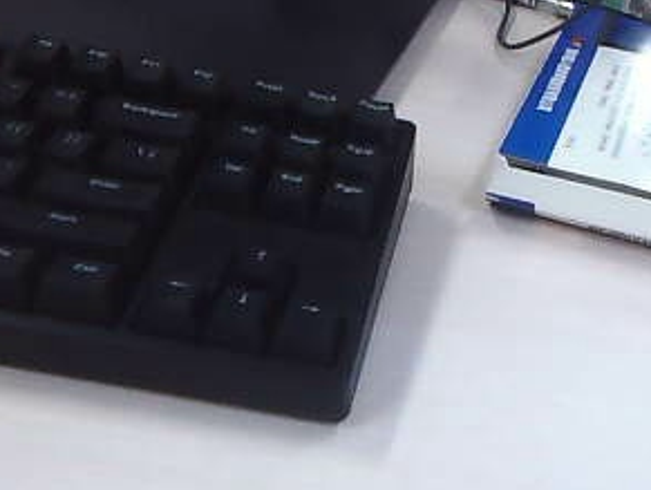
Query: Taking the point at (645, 423) as the reference, how far behind it is the point at (374, 5) in depth? (Unit: centimeters)
Result: 22.6 cm.
Query: I want to know how far the point at (453, 441) is from the camera. (Unit: centimeters)
Result: 29.2 cm.
Query: Order the keyboard seen at (30, 189) and the point at (72, 25) by distance to the camera: which is closest?
Result: The keyboard seen at (30, 189).
Query: Which is the more faraway one, the point at (7, 410) or the point at (410, 144)?
Result: The point at (410, 144).
